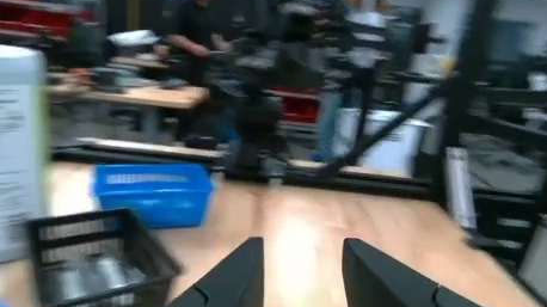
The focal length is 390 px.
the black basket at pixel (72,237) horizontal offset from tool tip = Left: 222 millimetres.
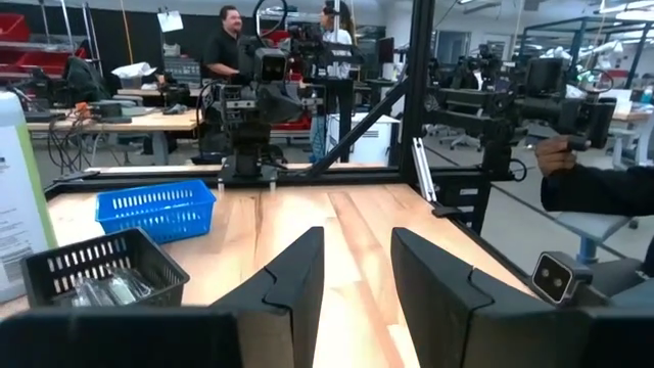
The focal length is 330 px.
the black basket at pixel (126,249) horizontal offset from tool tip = Left: 260 millimetres.
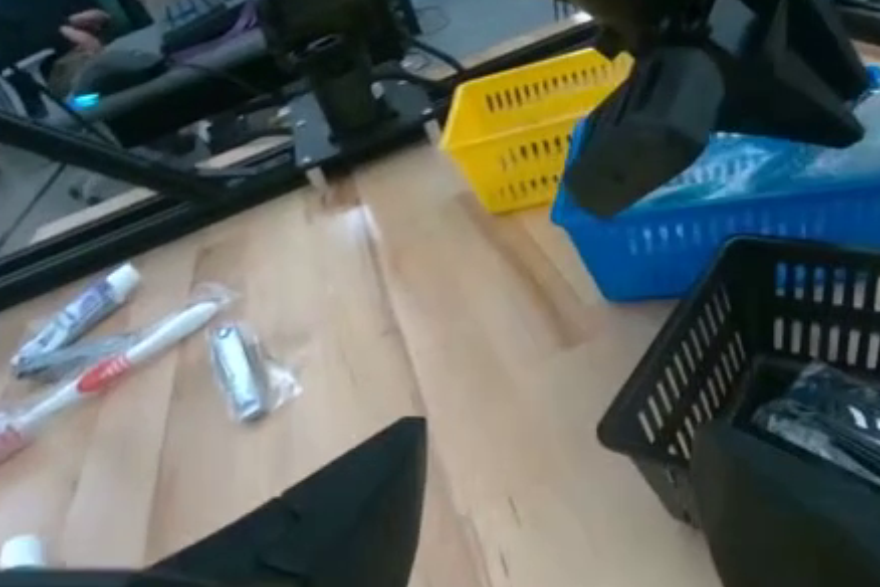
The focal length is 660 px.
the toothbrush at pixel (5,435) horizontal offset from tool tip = Left: 298 millimetres.
